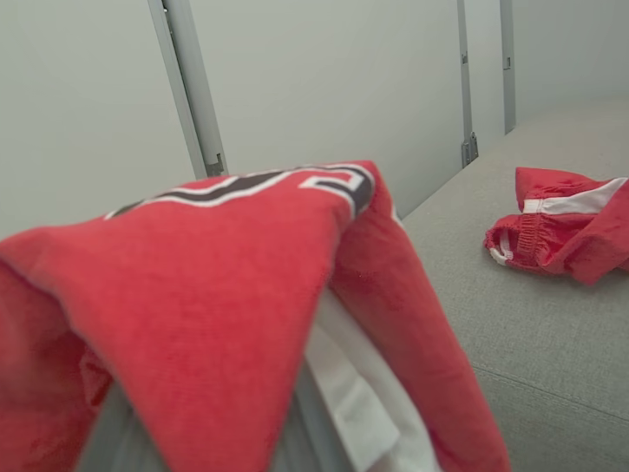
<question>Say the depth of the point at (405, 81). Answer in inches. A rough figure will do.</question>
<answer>About 49 in.</answer>
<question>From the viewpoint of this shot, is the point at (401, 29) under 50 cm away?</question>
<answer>Nope.</answer>
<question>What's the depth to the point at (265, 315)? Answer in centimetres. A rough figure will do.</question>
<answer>About 7 cm.</answer>
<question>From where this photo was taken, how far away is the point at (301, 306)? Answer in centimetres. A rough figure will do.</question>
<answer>About 7 cm.</answer>
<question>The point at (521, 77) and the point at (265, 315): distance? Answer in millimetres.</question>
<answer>About 1686 mm.</answer>
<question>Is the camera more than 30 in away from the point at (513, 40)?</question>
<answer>Yep.</answer>
